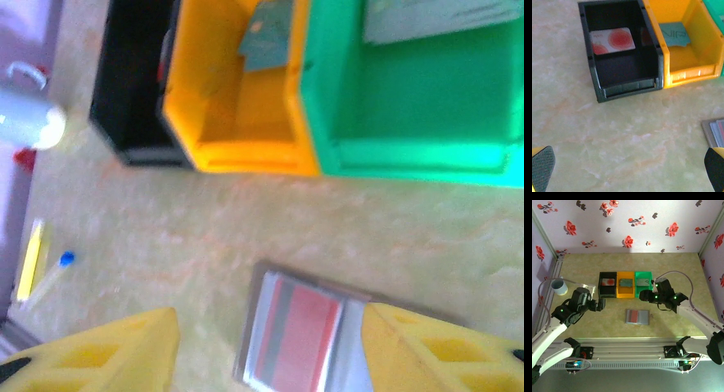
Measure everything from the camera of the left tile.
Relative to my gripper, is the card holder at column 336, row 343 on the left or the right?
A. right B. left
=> A
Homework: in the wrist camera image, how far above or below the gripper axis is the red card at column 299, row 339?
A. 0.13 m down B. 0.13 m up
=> A
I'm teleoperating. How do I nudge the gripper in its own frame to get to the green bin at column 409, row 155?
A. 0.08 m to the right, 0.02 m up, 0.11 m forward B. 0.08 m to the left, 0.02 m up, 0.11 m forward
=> A
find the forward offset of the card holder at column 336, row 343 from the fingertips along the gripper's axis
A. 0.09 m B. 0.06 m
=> A
